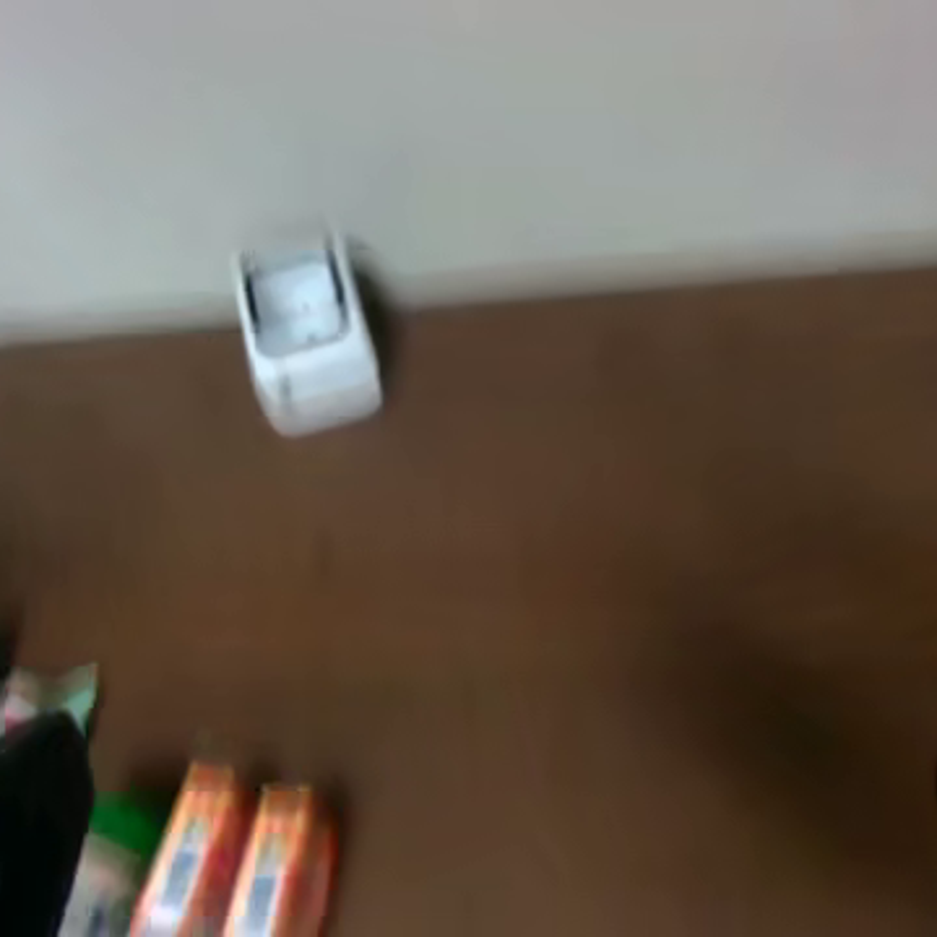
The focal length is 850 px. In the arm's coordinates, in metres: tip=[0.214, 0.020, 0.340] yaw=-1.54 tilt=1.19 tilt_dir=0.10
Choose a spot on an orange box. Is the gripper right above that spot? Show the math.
Orange box: pixel (282, 888)
Where the gripper would land: below the image
Error right in the image ≈ -0.154 m
Error up in the image ≈ 0.087 m
Image right, in the arm's axes = (cos(yaw), sin(yaw)) = (cos(-1.54), sin(-1.54)) = (0.031, -1.000)
Image up, in the arm's axes = (-sin(yaw), cos(yaw)) = (1.000, 0.031)
Move = error right * image right + error up * image up = -0.154 * (0.031, -1.000) + 0.087 * (1.000, 0.031) = (0.082, 0.157) m
New position = tip + move = (0.214, 0.020) + (0.082, 0.157) = (0.296, 0.177) m
Length of the move = sqrt(0.082^2 + 0.157^2) = 0.177 m
Lined up (within 0.02 m)? 0.177 >= 0.02, so no
